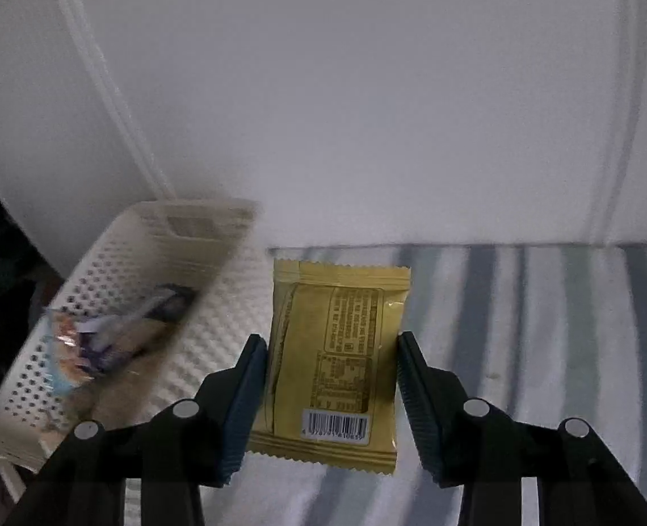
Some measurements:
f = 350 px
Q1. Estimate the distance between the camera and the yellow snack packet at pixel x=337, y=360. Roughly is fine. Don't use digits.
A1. ten centimetres

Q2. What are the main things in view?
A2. A gold packet, a white basket with packets inside, a striped cloth, white panels and black gripper fingers

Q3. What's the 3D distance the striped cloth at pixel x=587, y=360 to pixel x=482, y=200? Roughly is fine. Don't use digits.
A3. sixteen centimetres

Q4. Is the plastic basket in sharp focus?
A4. No, it's somewhat blurry

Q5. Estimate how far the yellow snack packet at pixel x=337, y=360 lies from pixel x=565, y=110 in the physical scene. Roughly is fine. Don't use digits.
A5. twenty-three centimetres

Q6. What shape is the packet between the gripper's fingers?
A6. Roughly rectangular

